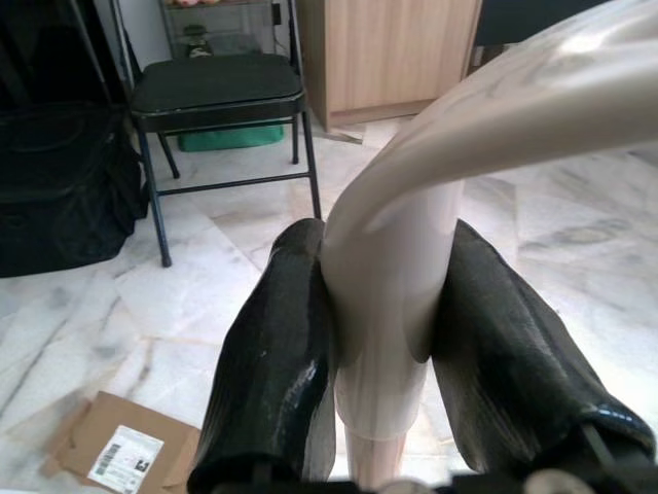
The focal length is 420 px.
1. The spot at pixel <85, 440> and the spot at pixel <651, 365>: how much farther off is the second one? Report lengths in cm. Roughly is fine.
13 centimetres
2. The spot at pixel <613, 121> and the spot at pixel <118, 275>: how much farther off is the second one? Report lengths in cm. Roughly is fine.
95 centimetres
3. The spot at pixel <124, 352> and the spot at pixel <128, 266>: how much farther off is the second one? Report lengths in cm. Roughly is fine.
17 centimetres
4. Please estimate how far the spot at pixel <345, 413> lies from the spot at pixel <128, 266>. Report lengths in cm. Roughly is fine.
108 centimetres
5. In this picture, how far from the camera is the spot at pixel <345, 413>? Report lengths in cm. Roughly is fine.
9 centimetres
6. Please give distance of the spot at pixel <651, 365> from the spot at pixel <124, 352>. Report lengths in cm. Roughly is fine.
109 centimetres
